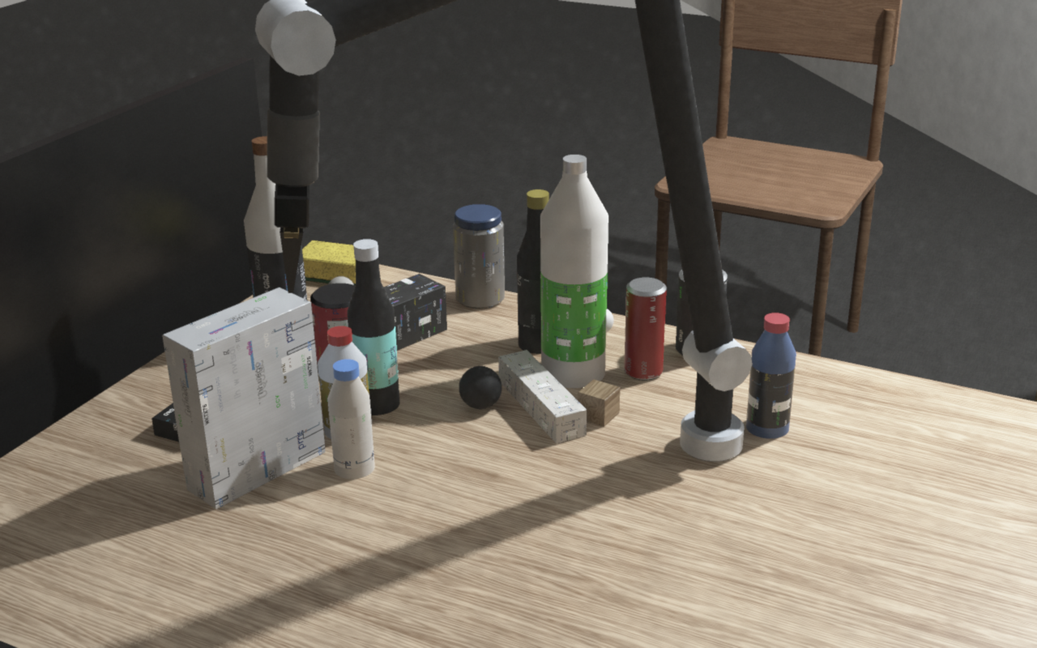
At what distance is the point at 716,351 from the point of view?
151.8 centimetres

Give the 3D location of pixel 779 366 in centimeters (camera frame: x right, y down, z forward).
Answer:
(31.9, 5.2, 158.1)

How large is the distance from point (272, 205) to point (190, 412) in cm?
40.3

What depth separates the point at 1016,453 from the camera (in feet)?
5.22

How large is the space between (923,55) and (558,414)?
3438 millimetres

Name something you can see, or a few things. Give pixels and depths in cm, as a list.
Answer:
- bottle (573,279): 167.2 cm
- box (543,396): 165.1 cm

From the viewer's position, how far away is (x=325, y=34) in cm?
116.1

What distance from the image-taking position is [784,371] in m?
1.59

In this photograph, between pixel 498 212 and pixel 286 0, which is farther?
pixel 498 212

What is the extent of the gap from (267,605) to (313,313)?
19.92 inches

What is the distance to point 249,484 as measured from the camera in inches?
60.47

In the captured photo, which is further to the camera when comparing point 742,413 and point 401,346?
point 401,346

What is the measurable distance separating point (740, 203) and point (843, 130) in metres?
1.98

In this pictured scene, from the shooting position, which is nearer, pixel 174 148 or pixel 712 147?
pixel 174 148

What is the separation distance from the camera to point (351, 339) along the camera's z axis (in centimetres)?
159.8

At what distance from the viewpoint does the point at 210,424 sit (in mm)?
1462

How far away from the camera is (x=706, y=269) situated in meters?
1.47

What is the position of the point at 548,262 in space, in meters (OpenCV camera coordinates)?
(0.039, -0.079, 1.679)
